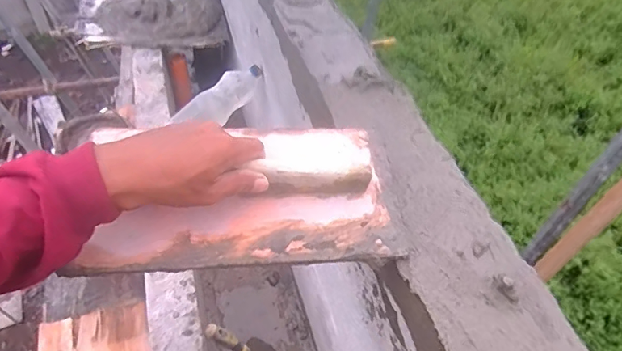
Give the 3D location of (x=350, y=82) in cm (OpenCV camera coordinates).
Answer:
(5.6, -13.1, 66.5)

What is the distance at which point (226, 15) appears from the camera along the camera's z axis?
1.654 m

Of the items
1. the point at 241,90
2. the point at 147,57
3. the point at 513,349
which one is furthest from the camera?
the point at 147,57

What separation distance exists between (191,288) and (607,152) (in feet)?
3.120

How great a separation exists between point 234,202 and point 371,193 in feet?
0.474

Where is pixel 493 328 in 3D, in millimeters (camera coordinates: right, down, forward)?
(164, 138, 420)

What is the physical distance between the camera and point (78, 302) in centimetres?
150.7

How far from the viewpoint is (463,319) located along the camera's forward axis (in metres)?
0.424

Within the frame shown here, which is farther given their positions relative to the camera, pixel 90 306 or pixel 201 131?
pixel 90 306

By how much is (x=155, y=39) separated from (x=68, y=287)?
86.8cm

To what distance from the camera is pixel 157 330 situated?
835mm

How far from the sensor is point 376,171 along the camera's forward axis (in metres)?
0.517

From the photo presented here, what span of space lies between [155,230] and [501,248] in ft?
1.139

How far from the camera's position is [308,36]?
0.764 metres

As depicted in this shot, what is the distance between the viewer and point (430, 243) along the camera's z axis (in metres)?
0.479

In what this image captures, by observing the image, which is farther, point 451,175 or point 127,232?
point 451,175

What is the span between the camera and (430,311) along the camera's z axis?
0.426m

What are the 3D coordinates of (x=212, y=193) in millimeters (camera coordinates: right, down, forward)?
(-88, 16, 415)

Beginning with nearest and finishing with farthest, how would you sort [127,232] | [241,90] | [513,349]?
1. [513,349]
2. [127,232]
3. [241,90]

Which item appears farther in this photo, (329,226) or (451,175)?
(451,175)

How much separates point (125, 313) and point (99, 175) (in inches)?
51.21

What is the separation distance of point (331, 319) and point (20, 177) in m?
0.655

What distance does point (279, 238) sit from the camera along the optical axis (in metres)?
0.456
